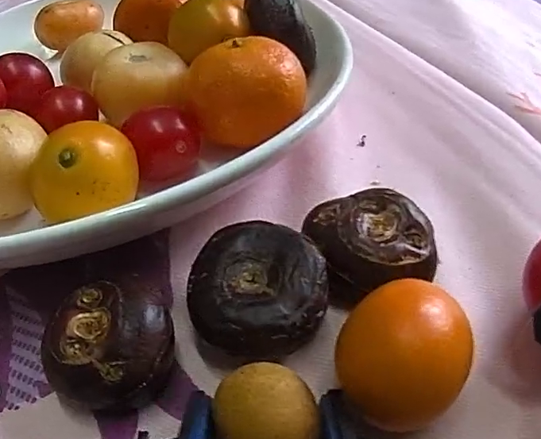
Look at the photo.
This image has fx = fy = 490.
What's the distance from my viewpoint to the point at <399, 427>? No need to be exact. The point at <399, 427> sits about 4 in away.
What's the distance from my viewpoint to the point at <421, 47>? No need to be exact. The point at <421, 47> sits about 11 in away.
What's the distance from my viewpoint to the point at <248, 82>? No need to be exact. The point at <248, 82> sits about 7 in away.
